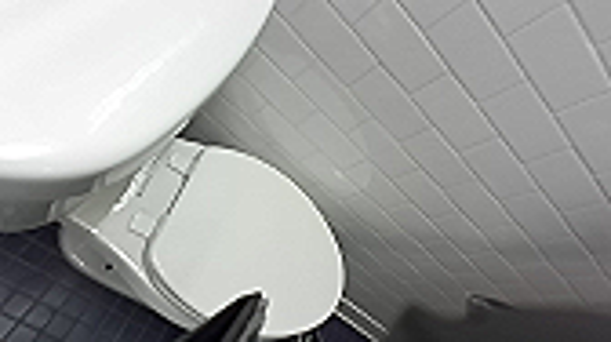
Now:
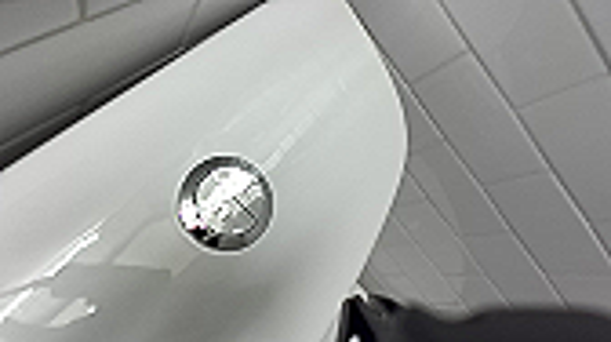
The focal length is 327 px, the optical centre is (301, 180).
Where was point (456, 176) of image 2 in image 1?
[340, 28]
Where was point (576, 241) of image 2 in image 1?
[428, 58]
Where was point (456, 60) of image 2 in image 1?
out of view
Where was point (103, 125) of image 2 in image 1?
out of view
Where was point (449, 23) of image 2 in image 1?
out of view
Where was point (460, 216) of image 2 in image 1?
[350, 68]
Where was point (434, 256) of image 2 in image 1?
[341, 120]
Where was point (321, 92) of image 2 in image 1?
out of view
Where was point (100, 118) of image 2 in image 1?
out of view
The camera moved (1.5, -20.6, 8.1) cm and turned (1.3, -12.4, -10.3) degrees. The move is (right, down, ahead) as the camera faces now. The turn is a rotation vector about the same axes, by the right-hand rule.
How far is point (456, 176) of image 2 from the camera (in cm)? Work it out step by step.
Same point in image 1: (340, 28)
Lens distortion: small
Corrected for the turn = (340, 28) rotated by (-1.3, 12.4, 10.3) degrees = (442, 44)
Parallax in y = 44 - 176 = -132 px
Pixels from centre = 44 - 180 = -136 px
Depth = (focal length * move down - pixels from centre * move ahead) / parallax = (327 * (-20.6) - (-136) * 8.1) / (-132) = (-6736.2 - (-1101.6)) / (-132) = -5634.6 / (-132) = 42.7 cm
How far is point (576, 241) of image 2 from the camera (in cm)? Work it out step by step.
Same point in image 1: (428, 58)
Lens distortion: small
Corrected for the turn = (428, 58) rotated by (-1.3, 12.4, 10.3) degrees = (539, 86)
Parallax in y = 86 - 241 = -155 px
Pixels from centre = 86 - 180 = -94 px
Depth = (focal length * move down - pixels from centre * move ahead) / parallax = (327 * (-20.6) - (-94) * 8.1) / (-155) = (-6736.2 - (-761.4)) / (-155) = -5974.8 / (-155) = 38.5 cm
